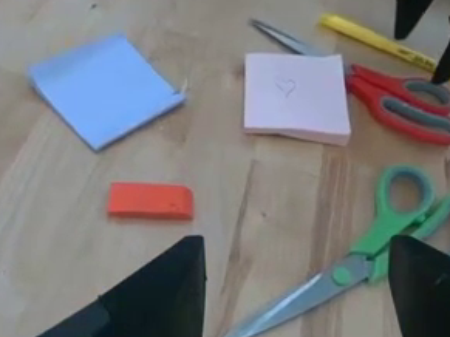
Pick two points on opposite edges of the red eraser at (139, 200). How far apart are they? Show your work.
Real size ≈ 5.0 cm
Edges: (107, 199), (193, 202)
Size in pixels = sqrt((193 - 107)^2 + (202 - 199)^2) = 86 px
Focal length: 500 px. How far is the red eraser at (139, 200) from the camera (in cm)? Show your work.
Distance = focal length * real size / size in pixels = 500 * 5.0 / 86 = 29.1 cm
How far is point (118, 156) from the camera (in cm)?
31.5
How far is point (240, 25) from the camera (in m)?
0.424
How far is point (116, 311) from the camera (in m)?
0.071
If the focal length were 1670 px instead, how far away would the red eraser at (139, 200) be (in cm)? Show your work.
Distance = focal length * real size / size in pixels = 1670 * 5.0 / 86 = 97.1 cm
